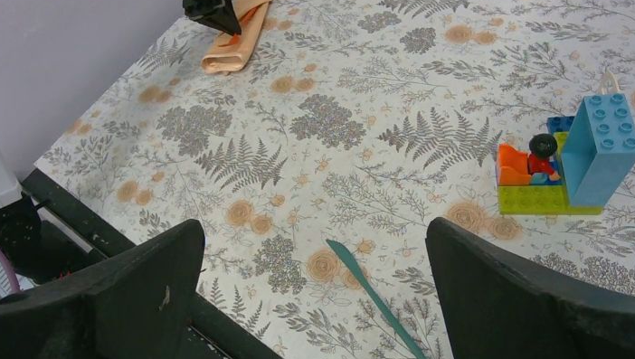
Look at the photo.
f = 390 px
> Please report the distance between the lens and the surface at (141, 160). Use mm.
approximately 651 millimeters
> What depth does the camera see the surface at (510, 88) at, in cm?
approximately 52.2 centimeters
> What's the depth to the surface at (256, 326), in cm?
approximately 44.6 centimeters
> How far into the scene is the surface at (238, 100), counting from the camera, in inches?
approximately 26.1 inches
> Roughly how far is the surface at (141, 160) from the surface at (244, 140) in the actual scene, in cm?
approximately 18.9 centimeters
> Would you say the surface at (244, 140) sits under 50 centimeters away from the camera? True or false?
false
